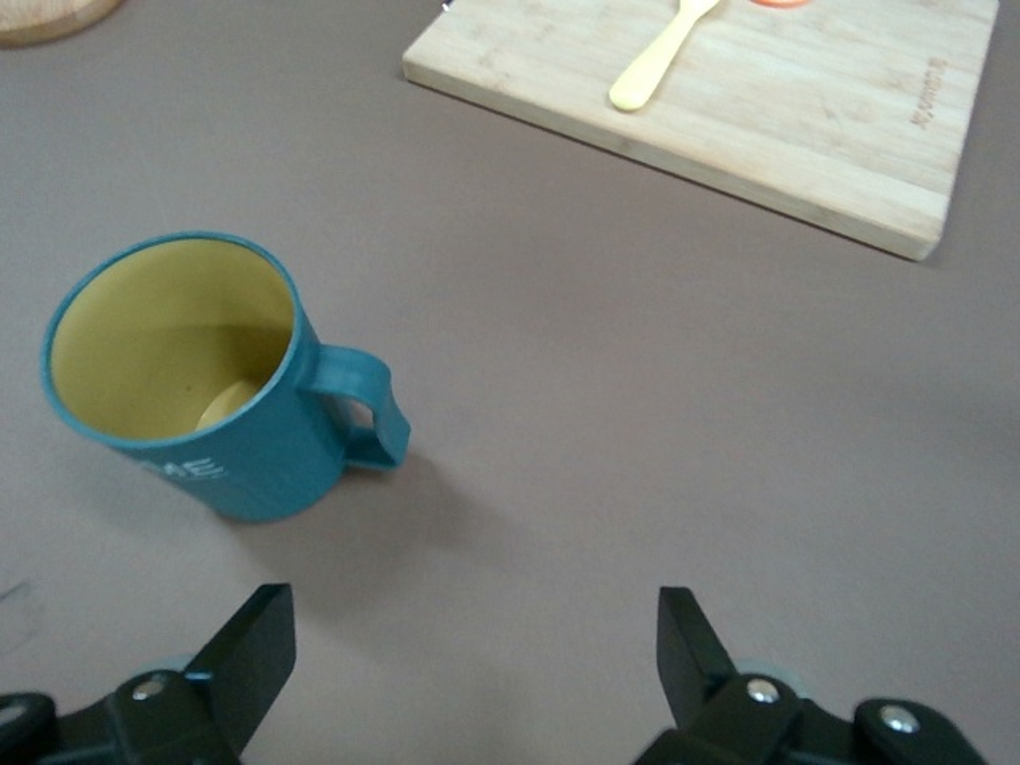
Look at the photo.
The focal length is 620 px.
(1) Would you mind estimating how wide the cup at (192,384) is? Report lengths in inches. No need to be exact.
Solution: 3 inches wide.
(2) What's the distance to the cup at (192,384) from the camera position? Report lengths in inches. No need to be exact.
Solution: I'd say 11 inches.
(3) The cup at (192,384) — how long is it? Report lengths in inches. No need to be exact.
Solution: 5 inches, roughly.
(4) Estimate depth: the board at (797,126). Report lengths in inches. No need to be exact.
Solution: That's 14 inches.
